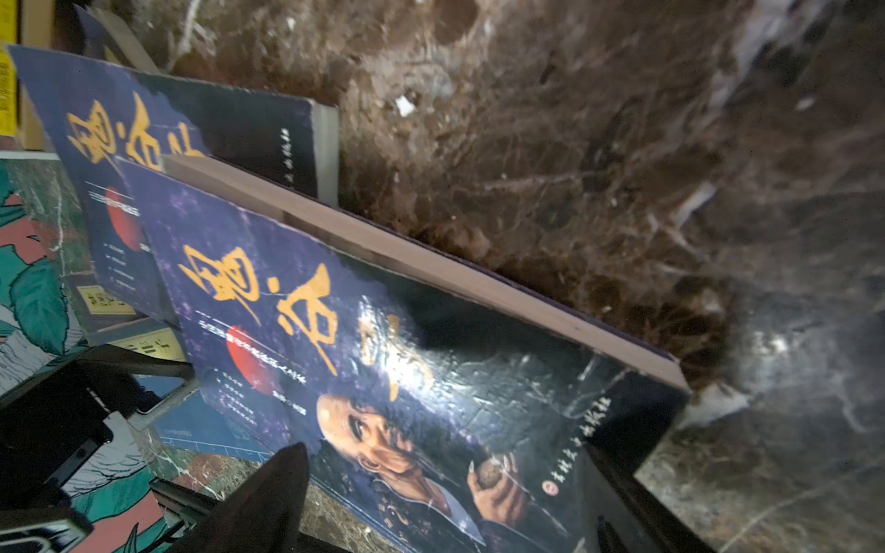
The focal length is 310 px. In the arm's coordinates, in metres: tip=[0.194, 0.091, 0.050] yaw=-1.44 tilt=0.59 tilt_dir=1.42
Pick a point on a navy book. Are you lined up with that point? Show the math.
Navy book: at (444, 408)
Going straight down, the gripper lands at: (464, 423)
Gap right in the picture ≈ -0.008 m
Gap up in the picture ≈ 0.003 m
Picture right, in the arm's axes = (cos(yaw), sin(yaw)) = (cos(-1.44), sin(-1.44)) = (0.130, -0.991)
Picture up, in the arm's axes = (-sin(yaw), cos(yaw)) = (0.991, 0.130)
Move = gap right × picture right + gap up × picture up = -0.008 × (0.130, -0.991) + 0.003 × (0.991, 0.130) = (0.002, 0.008) m
Goal = tip + move = (0.194, 0.091) + (0.002, 0.008) = (0.196, 0.099) m
Distance to move = √(0.002² + 0.008²) = 0.008 m
Lined up (within 0.02 m)? 0.008 < 0.02, so yes
